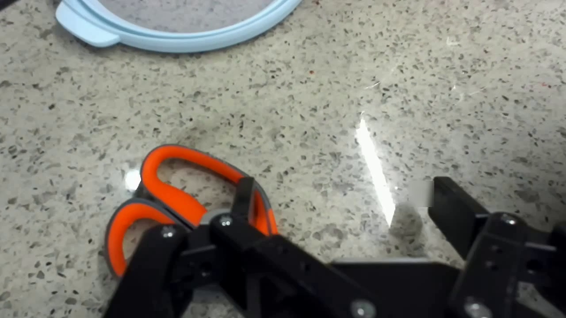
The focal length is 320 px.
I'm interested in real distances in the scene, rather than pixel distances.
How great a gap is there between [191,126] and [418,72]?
14.9 centimetres

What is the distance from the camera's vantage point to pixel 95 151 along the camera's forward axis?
180mm

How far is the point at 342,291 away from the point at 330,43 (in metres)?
0.181

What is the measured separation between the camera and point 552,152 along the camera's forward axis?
0.636ft

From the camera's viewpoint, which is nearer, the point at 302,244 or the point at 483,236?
the point at 483,236

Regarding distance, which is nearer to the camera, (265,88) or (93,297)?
(93,297)

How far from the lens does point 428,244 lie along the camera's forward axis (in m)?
0.169

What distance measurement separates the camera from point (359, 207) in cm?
17.5

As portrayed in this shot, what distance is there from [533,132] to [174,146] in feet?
0.698

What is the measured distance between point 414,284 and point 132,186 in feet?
0.477

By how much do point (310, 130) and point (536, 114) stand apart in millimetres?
144

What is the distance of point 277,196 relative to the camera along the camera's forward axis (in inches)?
6.88

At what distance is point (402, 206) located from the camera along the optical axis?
17.6cm

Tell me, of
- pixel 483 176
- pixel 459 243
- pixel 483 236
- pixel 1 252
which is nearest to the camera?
pixel 483 236

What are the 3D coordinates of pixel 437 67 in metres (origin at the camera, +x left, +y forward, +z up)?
(-0.101, 0.214, 0.061)

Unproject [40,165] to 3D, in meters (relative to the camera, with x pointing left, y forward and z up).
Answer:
(0.132, 0.175, -0.003)

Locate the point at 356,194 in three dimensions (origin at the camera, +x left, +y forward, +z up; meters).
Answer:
(-0.039, 0.178, -0.019)

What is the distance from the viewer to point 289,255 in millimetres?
90

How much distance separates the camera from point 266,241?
0.096 meters

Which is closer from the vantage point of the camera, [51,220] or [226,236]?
[226,236]

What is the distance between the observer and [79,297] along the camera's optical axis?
0.497 ft

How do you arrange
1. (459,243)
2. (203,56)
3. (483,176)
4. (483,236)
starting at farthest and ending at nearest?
(203,56) → (483,176) → (459,243) → (483,236)

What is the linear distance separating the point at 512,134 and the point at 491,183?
0.038 metres
